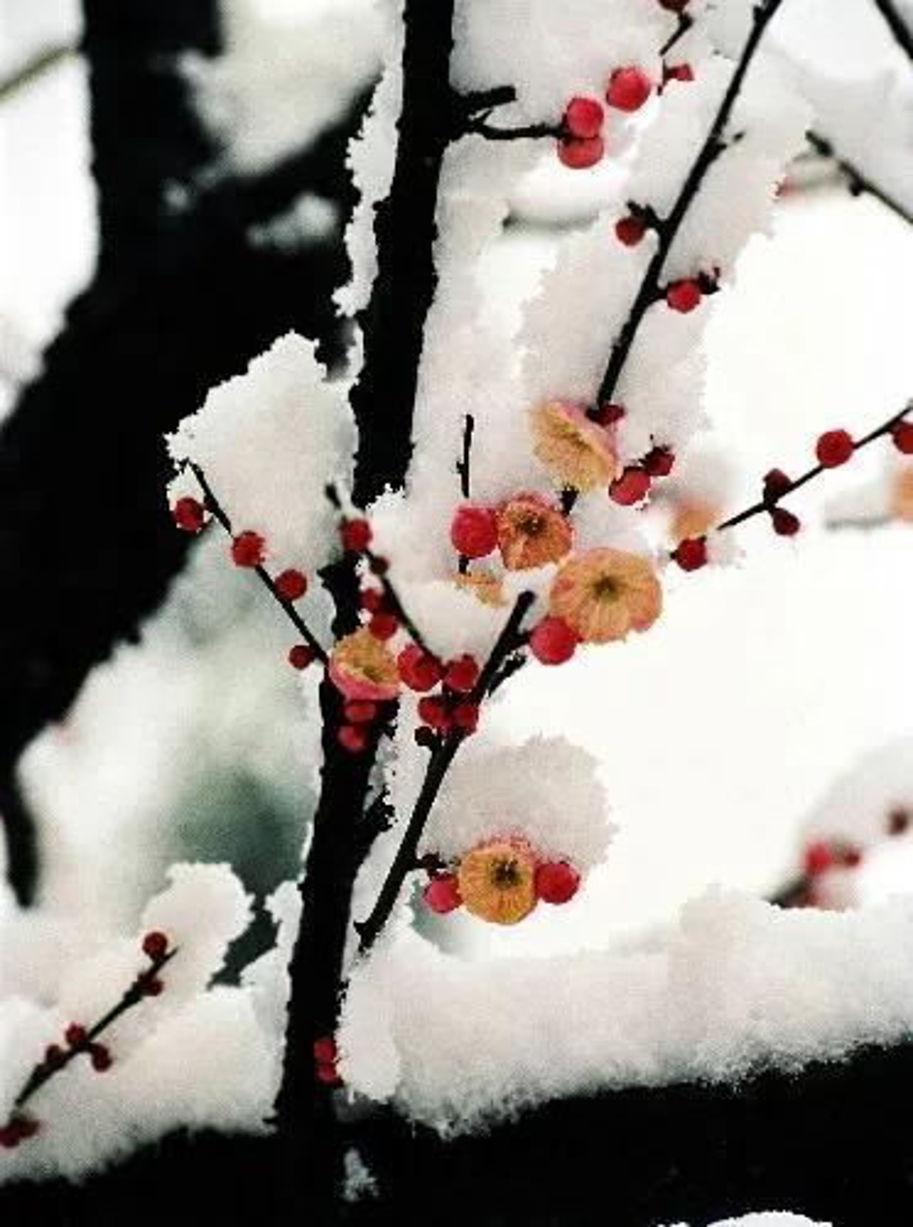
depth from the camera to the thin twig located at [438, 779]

~16.1 inches.

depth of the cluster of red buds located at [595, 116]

~15.3 inches.

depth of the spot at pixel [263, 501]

~17.3 inches.

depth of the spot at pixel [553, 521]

~16.2 inches.

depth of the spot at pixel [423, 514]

~16.5 inches.

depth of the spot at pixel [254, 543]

~17.1 inches.

